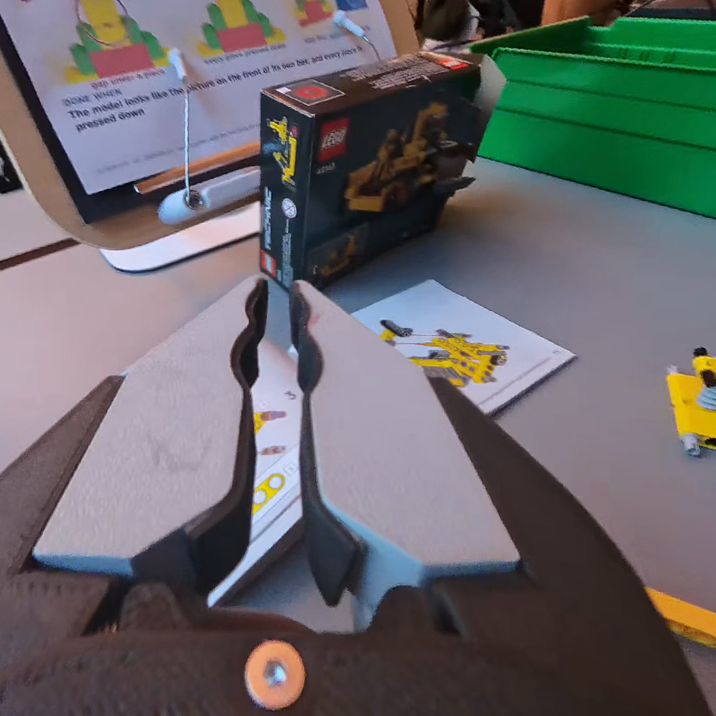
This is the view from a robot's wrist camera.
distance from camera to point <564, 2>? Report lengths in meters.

Roughly 1.446 m.

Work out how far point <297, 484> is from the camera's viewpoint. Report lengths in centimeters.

Roughly 18.6 cm.

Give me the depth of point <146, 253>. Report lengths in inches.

Roughly 14.3 in.

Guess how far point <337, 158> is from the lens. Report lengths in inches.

Roughly 10.5 in.

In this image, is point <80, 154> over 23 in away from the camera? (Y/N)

N.

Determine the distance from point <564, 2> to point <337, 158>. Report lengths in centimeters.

Roughly 158.8 cm.

